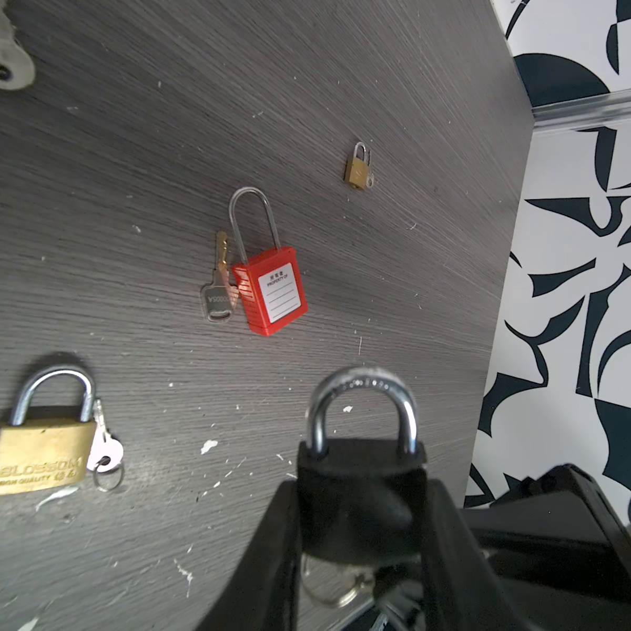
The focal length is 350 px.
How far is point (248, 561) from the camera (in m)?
0.07
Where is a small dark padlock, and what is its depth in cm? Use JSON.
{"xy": [360, 487], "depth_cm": 8.1}
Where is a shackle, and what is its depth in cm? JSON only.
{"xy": [353, 377], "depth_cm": 7.9}
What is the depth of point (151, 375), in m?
0.20
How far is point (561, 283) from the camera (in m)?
0.65
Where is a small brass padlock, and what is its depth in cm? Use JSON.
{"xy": [41, 450], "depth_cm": 15.6}
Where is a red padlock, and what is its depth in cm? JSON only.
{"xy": [269, 281], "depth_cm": 22.5}
